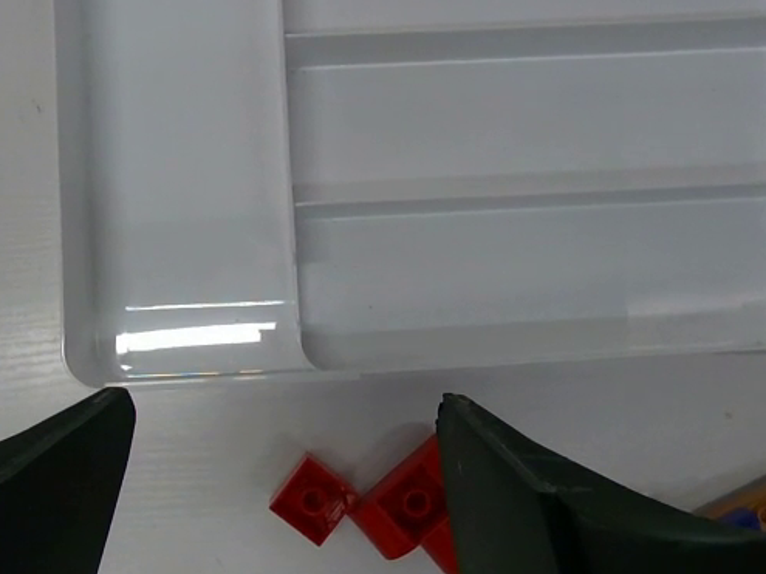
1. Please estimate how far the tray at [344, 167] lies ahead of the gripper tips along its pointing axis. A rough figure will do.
185 mm
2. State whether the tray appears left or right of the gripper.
right
